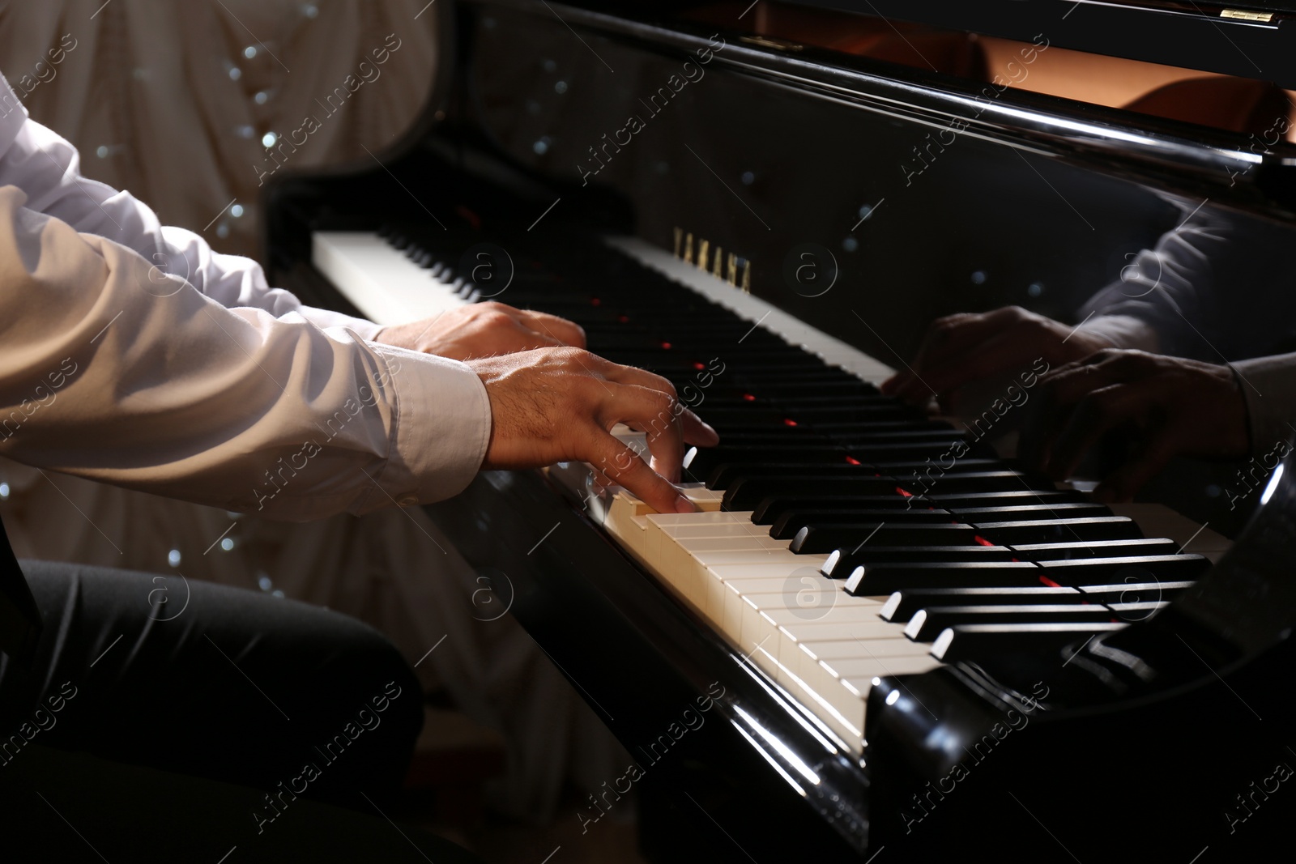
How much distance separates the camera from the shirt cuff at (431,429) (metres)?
Measured from the camera, the shirt cuff at (431,429) is 1.24 m away.
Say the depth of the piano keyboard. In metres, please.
Looking through the camera, the piano keyboard is about 1.30 m away.
